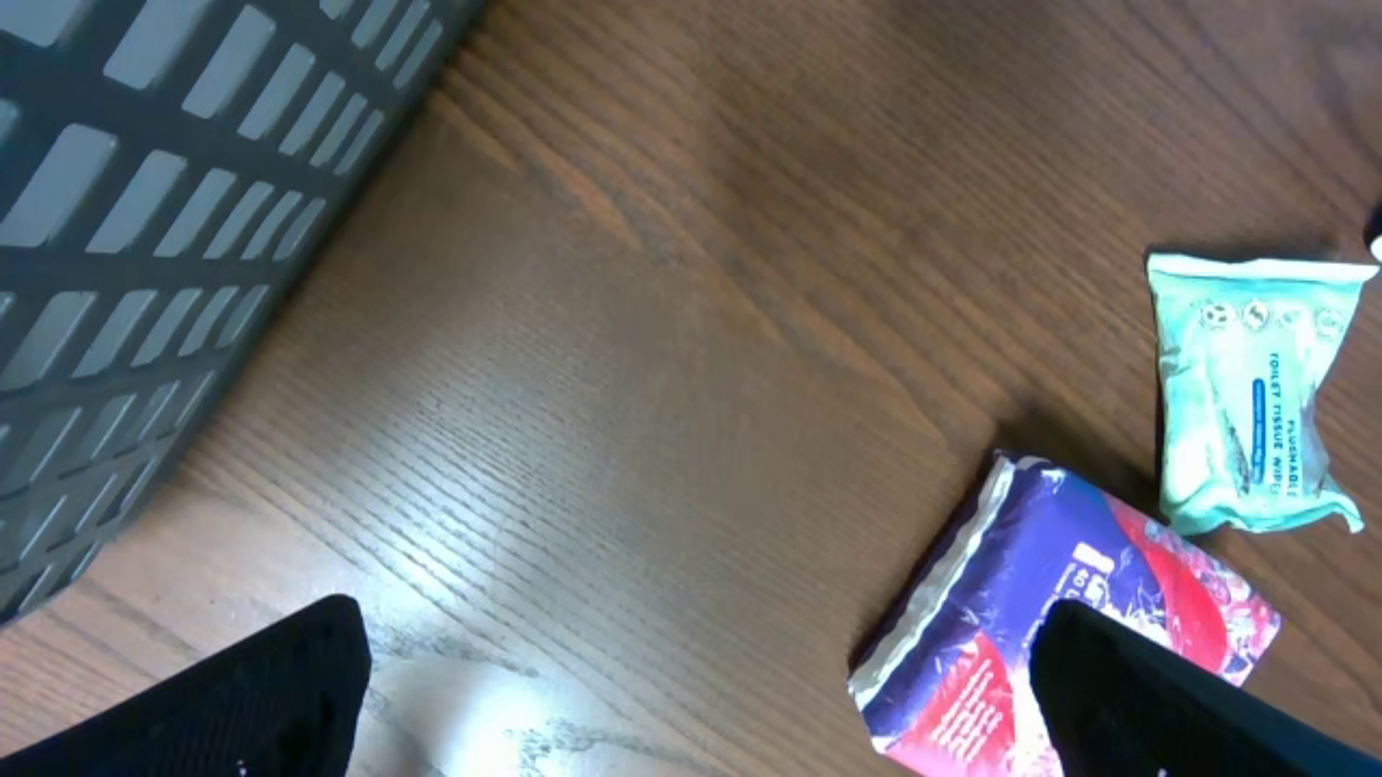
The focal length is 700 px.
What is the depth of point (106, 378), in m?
0.183
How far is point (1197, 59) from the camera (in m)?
0.310
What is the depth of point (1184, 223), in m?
0.316
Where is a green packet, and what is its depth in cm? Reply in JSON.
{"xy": [1255, 316], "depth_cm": 30.2}
